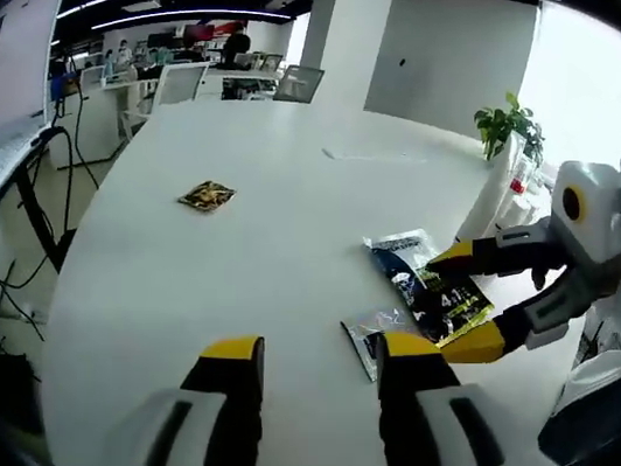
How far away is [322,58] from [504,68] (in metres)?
2.01

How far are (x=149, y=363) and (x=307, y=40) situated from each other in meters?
3.33

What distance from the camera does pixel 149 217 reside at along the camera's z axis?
261 millimetres

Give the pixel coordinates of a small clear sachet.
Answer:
(367, 335)

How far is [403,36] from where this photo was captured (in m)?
2.46

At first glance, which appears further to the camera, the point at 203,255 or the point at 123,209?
the point at 123,209

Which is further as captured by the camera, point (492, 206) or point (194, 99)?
point (194, 99)

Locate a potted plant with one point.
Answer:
(510,123)

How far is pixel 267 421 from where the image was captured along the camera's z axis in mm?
130

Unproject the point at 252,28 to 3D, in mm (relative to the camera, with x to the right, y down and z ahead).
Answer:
(-1404, -4635, 4081)

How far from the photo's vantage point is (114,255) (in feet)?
0.68

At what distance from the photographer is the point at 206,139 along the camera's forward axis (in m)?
0.48

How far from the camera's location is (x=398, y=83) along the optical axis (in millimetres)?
2779

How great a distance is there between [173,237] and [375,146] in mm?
545

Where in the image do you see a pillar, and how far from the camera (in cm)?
[341,23], 194.9 cm

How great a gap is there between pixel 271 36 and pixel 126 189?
6.18m

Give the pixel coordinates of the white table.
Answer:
(237, 268)

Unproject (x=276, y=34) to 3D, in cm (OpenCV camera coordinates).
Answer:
(-89.2, -468.9, 441.7)

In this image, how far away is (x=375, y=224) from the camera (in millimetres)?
327

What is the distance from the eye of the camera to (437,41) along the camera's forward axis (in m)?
2.06

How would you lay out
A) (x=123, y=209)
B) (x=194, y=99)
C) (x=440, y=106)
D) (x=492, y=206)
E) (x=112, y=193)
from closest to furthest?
(x=492, y=206) < (x=123, y=209) < (x=112, y=193) < (x=194, y=99) < (x=440, y=106)
